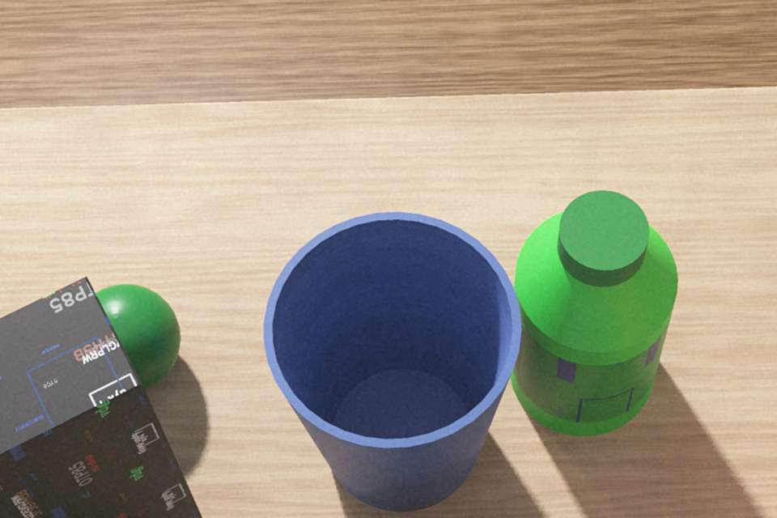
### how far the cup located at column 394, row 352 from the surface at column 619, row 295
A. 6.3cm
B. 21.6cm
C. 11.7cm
C

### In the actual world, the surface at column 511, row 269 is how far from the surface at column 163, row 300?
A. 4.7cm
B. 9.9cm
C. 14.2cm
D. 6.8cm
C

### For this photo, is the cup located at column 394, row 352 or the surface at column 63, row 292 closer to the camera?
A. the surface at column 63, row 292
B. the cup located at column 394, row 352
A

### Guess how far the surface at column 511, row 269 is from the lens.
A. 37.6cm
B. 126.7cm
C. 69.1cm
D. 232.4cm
C

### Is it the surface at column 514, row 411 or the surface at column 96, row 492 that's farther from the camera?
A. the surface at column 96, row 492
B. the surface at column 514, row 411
B

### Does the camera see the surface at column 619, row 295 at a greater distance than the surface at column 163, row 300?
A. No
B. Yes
A

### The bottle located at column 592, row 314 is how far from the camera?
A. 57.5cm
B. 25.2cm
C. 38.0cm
A

